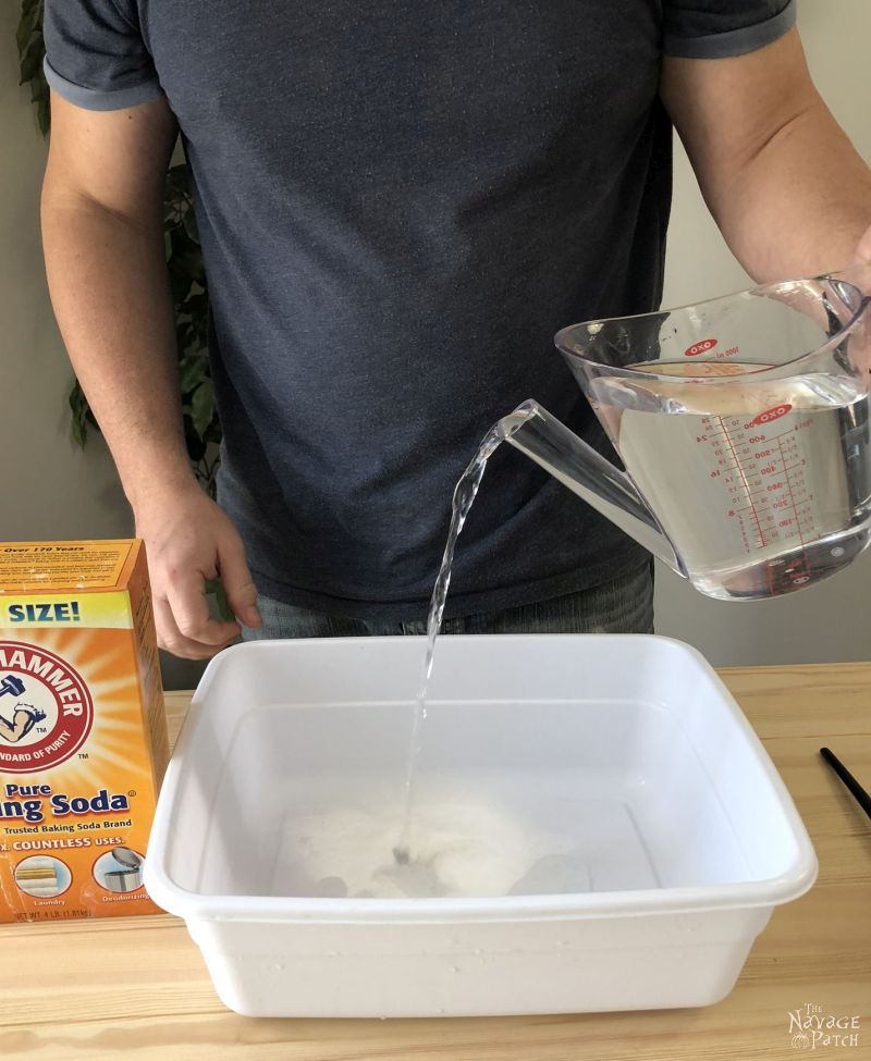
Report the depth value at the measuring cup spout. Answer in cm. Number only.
94.3
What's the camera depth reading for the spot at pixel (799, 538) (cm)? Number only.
86.0
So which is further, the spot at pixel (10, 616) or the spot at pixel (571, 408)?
spot at pixel (571, 408)
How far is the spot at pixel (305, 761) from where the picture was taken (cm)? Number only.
106.7
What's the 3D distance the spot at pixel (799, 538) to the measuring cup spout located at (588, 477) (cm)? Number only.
13.6
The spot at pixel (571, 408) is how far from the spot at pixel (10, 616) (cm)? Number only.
43.6
